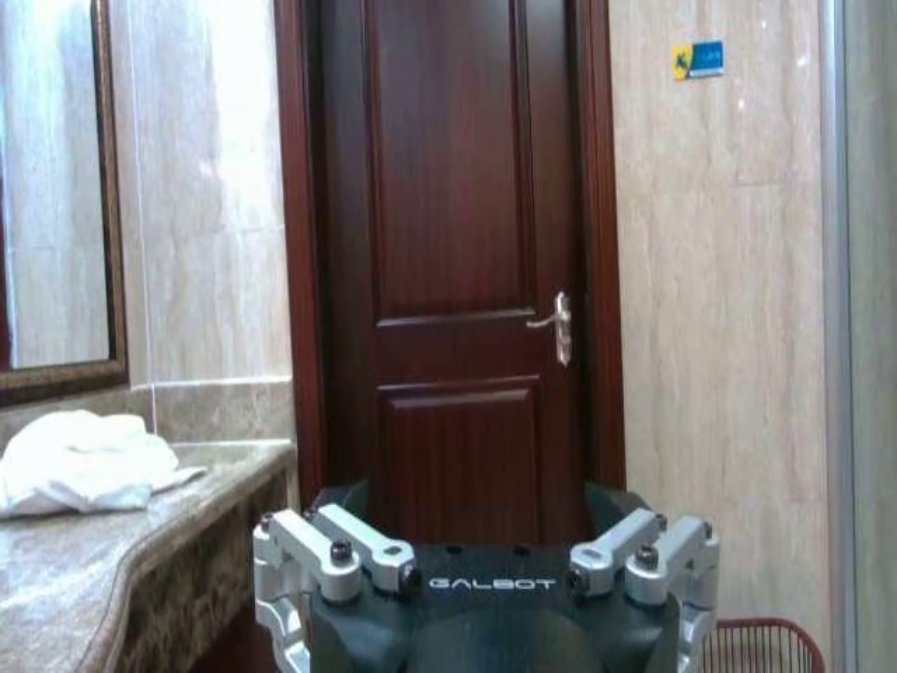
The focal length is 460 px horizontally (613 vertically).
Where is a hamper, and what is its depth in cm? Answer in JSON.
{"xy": [763, 647], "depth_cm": 106.4}
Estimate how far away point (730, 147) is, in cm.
110.5
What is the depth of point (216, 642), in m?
0.799
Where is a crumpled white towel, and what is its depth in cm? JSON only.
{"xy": [79, 464], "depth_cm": 70.6}
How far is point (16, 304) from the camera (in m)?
1.101
